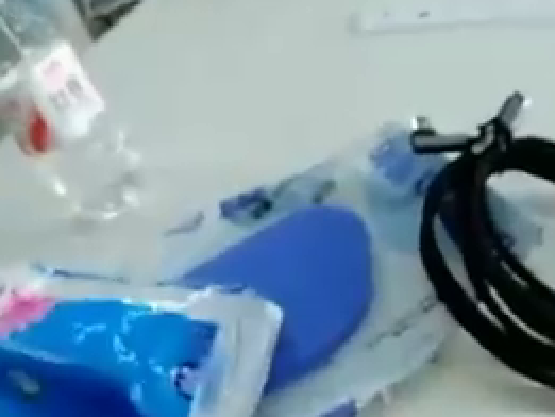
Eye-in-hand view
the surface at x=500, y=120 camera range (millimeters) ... 169
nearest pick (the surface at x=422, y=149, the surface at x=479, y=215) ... surface at x=479, y=215
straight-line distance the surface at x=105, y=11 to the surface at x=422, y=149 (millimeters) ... 2948
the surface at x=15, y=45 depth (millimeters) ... 201
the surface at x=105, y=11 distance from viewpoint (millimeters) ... 2586
